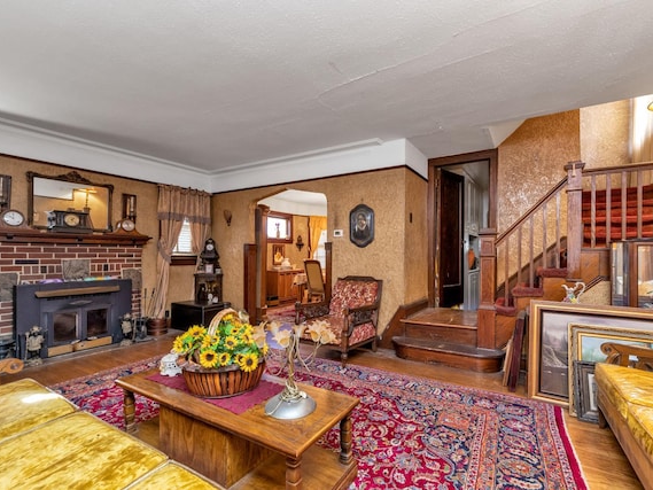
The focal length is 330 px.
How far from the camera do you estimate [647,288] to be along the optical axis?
266 cm

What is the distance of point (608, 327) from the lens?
2.43 meters

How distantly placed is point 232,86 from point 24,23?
128 centimetres

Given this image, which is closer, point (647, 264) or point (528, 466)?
point (528, 466)

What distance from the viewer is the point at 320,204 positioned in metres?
9.14

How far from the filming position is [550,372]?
8.65 feet

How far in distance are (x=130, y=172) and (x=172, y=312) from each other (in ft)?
7.26

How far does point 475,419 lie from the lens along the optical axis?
2366 millimetres

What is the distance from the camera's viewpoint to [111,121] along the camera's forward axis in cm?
366

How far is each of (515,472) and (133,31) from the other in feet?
11.4

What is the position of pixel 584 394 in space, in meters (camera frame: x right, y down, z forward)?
(1.89, 1.09, 2.35)

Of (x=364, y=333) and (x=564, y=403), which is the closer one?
(x=564, y=403)

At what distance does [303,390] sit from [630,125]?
5.85 m

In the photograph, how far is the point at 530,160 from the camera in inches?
177

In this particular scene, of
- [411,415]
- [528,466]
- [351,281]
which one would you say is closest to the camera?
[528,466]

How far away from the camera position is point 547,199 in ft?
10.9

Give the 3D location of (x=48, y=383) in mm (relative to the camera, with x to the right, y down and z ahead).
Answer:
(-2551, 1279, 3179)

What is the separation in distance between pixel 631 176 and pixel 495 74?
3539mm

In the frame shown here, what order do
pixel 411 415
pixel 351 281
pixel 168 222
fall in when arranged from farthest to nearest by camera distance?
pixel 168 222 → pixel 351 281 → pixel 411 415

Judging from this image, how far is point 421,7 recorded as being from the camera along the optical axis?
6.12ft

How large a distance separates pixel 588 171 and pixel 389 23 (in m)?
2.47

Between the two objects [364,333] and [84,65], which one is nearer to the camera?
[84,65]

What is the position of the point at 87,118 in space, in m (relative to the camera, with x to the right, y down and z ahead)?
(-2.51, -1.33, 3.62)
